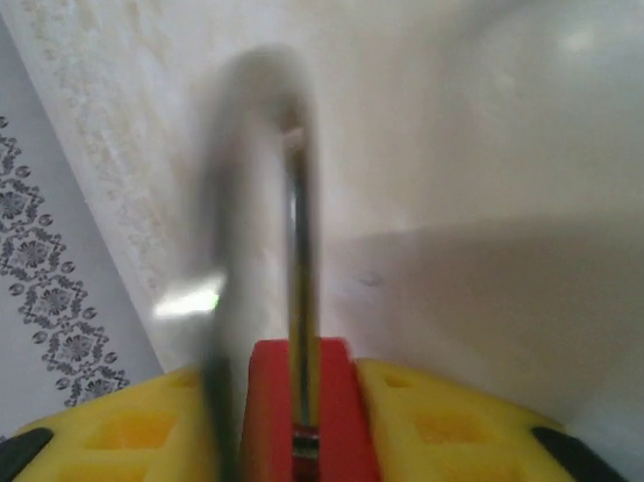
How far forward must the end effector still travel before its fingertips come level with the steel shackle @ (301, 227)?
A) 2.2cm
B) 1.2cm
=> A
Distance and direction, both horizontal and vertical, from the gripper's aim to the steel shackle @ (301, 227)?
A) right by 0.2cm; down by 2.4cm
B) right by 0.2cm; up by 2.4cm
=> B
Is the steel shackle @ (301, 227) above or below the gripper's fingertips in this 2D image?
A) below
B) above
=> B
